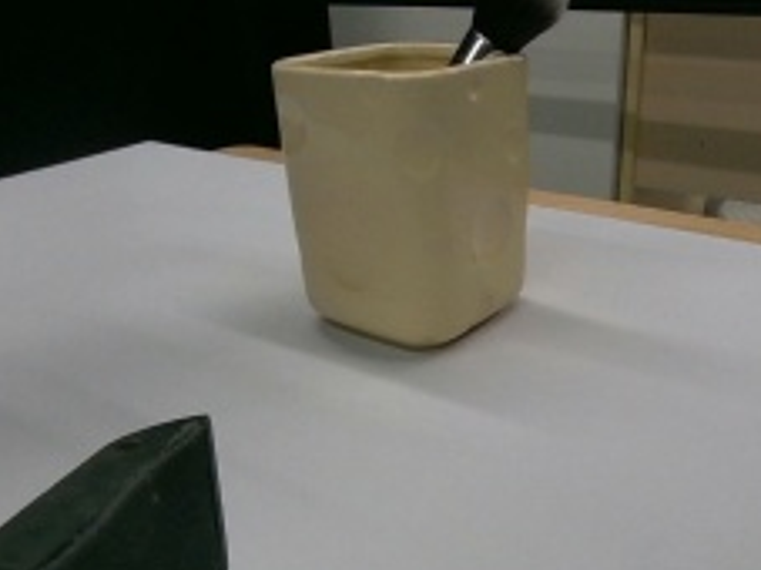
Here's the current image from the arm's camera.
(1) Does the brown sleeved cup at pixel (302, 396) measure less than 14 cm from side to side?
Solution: No brown sleeved cup in view, so I can't say.
(2) Before the grasp: does the cup at pixel (407, 189) fit within a 5 cm grip aperture?
Solution: no
